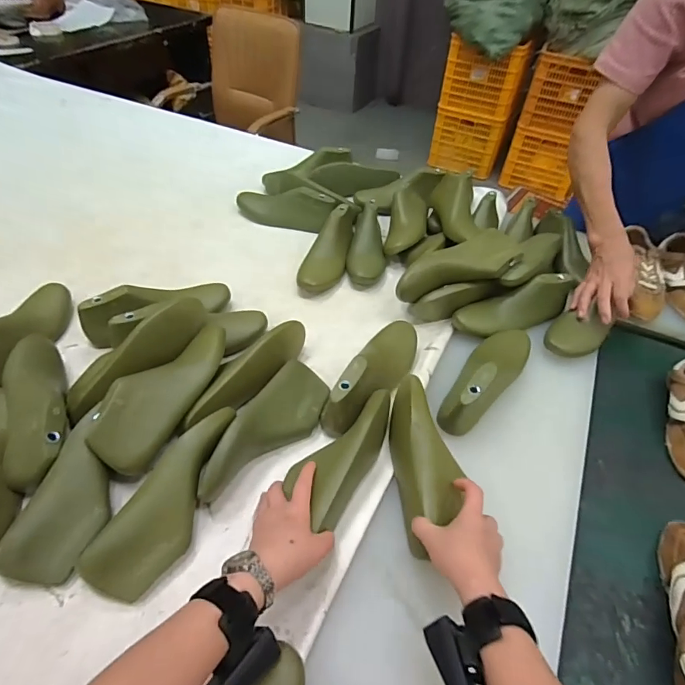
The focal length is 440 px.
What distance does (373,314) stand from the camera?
0.796 m

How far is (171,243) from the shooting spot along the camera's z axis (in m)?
0.920

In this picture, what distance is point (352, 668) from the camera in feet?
1.487

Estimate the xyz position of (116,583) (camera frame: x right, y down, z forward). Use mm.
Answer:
(-240, 256, 465)

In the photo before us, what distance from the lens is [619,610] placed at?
525mm

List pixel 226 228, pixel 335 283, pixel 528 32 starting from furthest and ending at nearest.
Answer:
pixel 528 32
pixel 226 228
pixel 335 283

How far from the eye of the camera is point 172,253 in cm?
90.5

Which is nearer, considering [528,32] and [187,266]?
[187,266]

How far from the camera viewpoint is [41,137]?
1.256m

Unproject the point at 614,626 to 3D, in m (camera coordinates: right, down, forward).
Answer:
(0.320, 0.334, 0.514)

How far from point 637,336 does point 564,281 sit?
0.223 m

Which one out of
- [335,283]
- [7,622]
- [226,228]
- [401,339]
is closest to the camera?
[7,622]

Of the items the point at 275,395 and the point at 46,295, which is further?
the point at 46,295

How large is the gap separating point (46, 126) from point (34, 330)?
0.957 meters

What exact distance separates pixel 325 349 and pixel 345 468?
0.257 metres

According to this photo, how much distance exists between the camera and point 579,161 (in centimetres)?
82.3

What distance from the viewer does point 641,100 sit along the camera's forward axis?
79.8 cm

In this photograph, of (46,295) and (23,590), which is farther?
(46,295)

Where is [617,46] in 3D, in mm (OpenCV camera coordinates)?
(471, -507, 750)

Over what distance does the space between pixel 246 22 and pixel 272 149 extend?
3.103 feet

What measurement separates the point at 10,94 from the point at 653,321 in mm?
1922

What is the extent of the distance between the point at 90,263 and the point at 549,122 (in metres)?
2.561

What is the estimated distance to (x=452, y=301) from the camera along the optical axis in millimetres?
735
